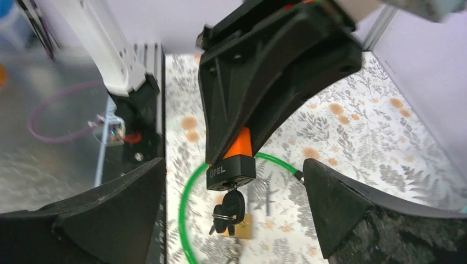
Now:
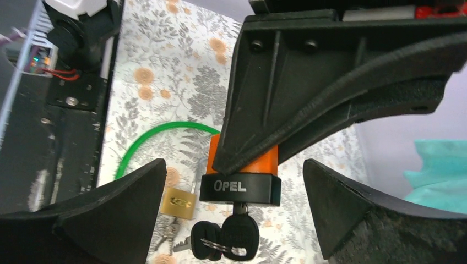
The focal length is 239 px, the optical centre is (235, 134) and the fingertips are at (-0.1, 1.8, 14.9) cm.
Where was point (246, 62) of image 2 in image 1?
[211, 83]
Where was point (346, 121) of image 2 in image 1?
[294, 99]
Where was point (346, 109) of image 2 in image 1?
[290, 91]
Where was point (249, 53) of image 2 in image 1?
[211, 77]
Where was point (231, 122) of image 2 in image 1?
[210, 127]
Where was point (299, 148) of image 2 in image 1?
[266, 131]
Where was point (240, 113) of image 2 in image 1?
[214, 119]
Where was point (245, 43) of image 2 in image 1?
[205, 72]
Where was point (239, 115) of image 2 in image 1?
[214, 121]
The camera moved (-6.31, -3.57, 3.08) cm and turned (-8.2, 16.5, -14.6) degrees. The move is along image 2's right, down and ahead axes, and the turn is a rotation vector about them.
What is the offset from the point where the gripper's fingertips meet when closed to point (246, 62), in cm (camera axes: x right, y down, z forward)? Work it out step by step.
Same point in image 1: (211, 83)
Lens distortion: small
Corrected for the turn = (211, 83) rotated by (8.2, -16.5, 14.6) degrees = (156, 27)
Shift in x = 156 − 246 = -90 px
Pixels from centre = 156 − 235 = -79 px
Depth = (focal length × move right − pixels from centre × move ahead) ÷ shift = (239 × (-6.31) − (-79) × 3.08) ÷ (-90) = (-1508.09 − (-243.32)) ÷ (-90) = -1264.77 ÷ (-90) = 14.1 cm
Right of the camera = (x − centre x) × depth ÷ focal length = (246 − 235) × 14.1 ÷ 239 = 0.6 cm
Down from the camera = (y − centre y) × depth ÷ focal length = (62 − 134) × 14.1 ÷ 239 = -4.2 cm
Offset = (right, down, depth) − fingertips = (0.6, -4.2, 14.1) − (-0.1, 1.8, 14.9) = (0.7, -6.0, -0.8) cm
Between the fingers? no
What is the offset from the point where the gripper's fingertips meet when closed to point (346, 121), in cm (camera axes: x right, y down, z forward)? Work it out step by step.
Same point in image 1: (294, 99)
Lens distortion: small
Corrected for the turn = (294, 99) rotated by (8.2, -16.5, 14.6) degrees = (236, 72)
Shift in x = 236 − 346 = -110 px
Pixels from centre = 236 − 235 = 1 px
Depth = (focal length × move right − pixels from centre × move ahead) ÷ shift = (239 × (-6.31) − 1 × 3.08) ÷ (-110) = (-1508.09 − 3.08) ÷ (-110) = -1511.17 ÷ (-110) = 13.7 cm
Right of the camera = (x − centre x) × depth ÷ focal length = (346 − 235) × 13.7 ÷ 239 = 6.4 cm
Down from the camera = (y − centre y) × depth ÷ focal length = (121 − 134) × 13.7 ÷ 239 = -0.7 cm
Offset = (right, down, depth) − fingertips = (6.4, -0.7, 13.7) − (-0.1, 1.8, 14.9) = (6.5, -2.5, -1.2) cm
Between the fingers? no
